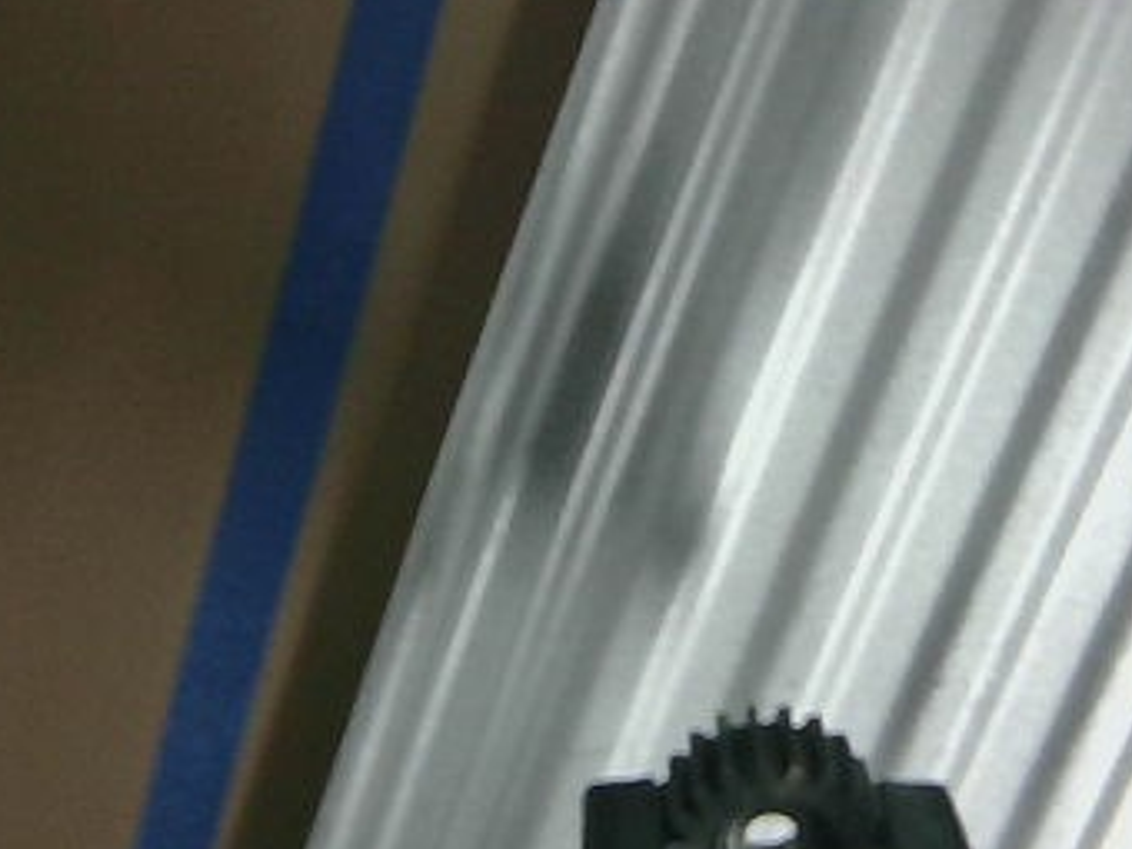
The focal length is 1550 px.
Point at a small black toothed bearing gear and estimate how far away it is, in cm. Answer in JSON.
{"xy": [767, 800], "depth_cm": 14.3}
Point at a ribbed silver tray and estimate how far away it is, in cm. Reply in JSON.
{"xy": [1093, 341], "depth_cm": 18.2}
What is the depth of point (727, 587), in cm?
18.8
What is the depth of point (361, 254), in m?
0.180
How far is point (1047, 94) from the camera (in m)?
0.176
